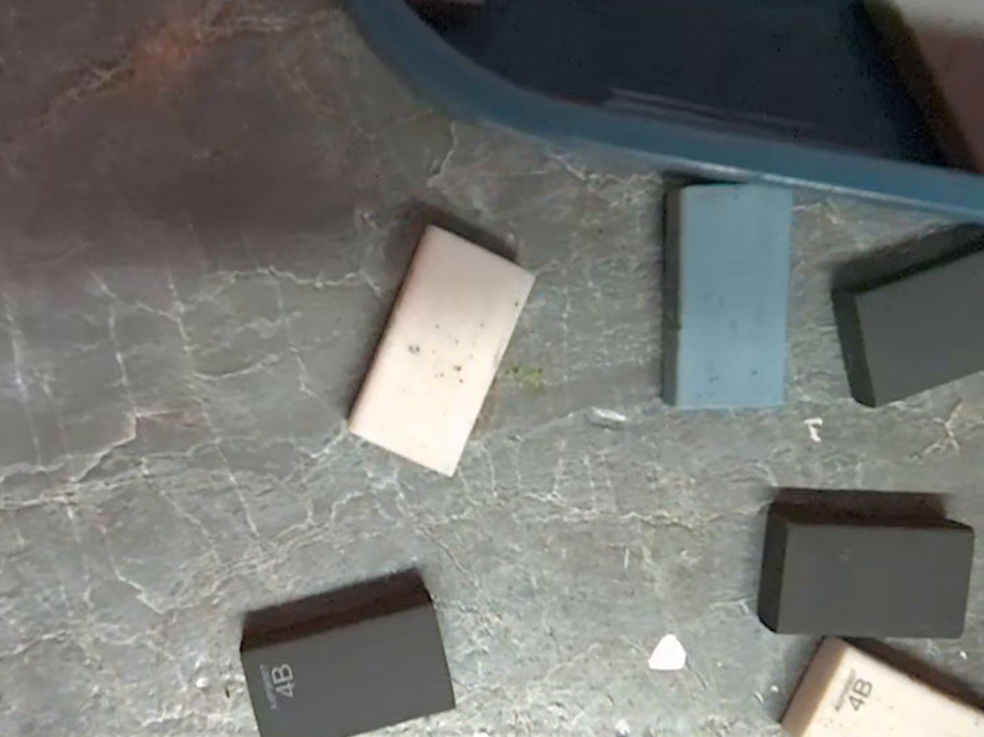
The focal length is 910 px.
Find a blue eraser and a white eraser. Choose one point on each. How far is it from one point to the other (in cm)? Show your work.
Blue eraser: at (727, 221), depth ≈ 19.1 cm
White eraser: at (458, 305), depth ≈ 19.0 cm
Gap across the image ≈ 5.9 cm
Depth gap = 19.1 - 19.0 = 0.1 cm
Distance = sqrt(gap across the image^2 + depth gap^2) = sqrt(5.9^2 + 0.1^2) = 5.9 cm
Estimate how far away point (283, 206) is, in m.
0.194
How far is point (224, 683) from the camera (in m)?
0.208
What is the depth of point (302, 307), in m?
0.198
